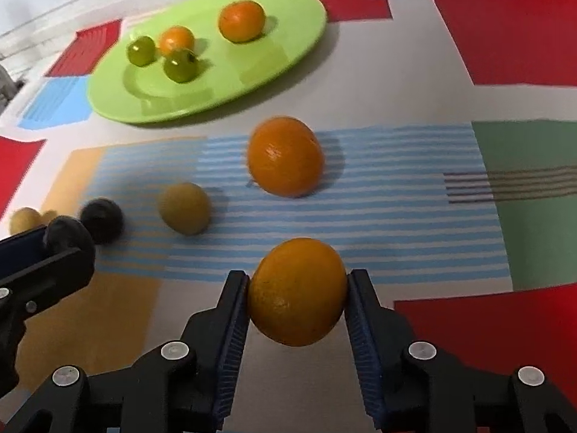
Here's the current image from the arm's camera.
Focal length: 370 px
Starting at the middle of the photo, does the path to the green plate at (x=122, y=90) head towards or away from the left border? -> towards
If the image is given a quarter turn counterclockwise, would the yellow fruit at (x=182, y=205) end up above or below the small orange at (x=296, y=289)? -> below
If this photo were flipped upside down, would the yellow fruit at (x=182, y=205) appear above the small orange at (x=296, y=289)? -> no
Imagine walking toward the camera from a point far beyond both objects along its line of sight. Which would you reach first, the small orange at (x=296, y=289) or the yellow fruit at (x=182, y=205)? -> the yellow fruit
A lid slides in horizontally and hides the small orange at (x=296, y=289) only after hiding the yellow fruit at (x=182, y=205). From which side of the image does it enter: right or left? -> left
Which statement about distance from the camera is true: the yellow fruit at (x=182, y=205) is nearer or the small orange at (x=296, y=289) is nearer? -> the small orange is nearer
